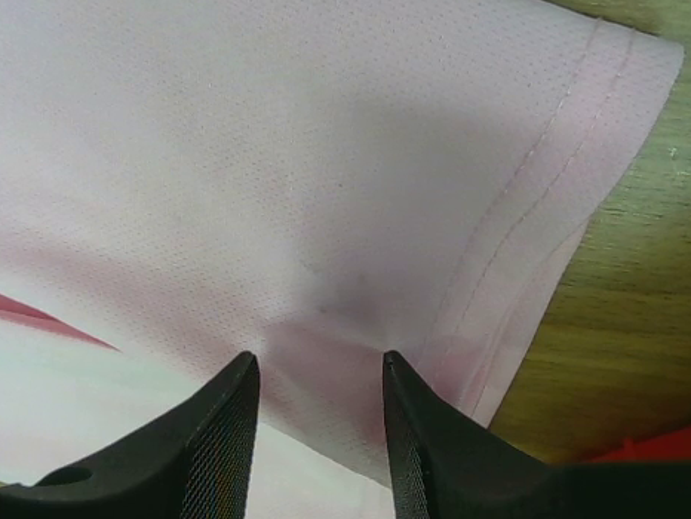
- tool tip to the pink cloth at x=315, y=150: 2 inches
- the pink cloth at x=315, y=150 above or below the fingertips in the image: above
